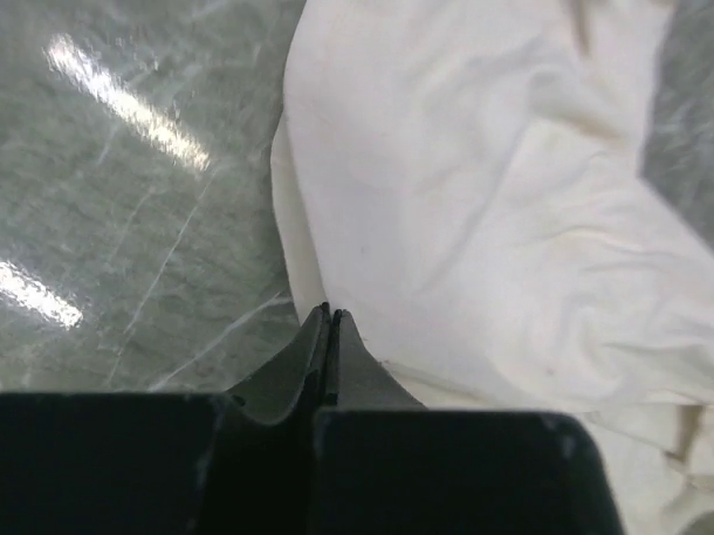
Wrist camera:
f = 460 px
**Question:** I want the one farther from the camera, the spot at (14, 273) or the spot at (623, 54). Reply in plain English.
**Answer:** The spot at (623, 54) is further away.

